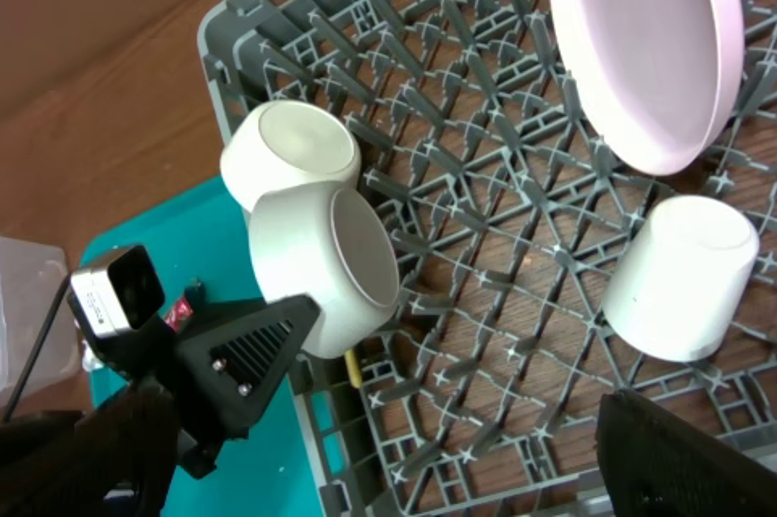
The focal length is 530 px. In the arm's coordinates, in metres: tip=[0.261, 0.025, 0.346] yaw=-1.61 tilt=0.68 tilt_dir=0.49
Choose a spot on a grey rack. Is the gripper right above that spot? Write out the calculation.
Grey rack: at (443, 115)
Where the gripper would land: (553, 330)
Offset right in the image ≈ -0.087 m
Offset up in the image ≈ 0.185 m
Image right, in the arm's axes = (cos(yaw), sin(yaw)) = (cos(-1.61), sin(-1.61)) = (-0.039, -0.999)
Image up, in the arm's axes = (-sin(yaw), cos(yaw)) = (0.999, -0.039)
Move = offset right * image right + offset up * image up = -0.087 * (-0.039, -0.999) + 0.185 * (0.999, -0.039) = (0.188, 0.080) m
New position = tip + move = (0.261, 0.025) + (0.188, 0.080) = (0.449, 0.105) m
Distance to move = sqrt(0.188^2 + 0.080^2) = 0.204 m
Lined up (within 0.02 m)? 0.204 >= 0.02, so no
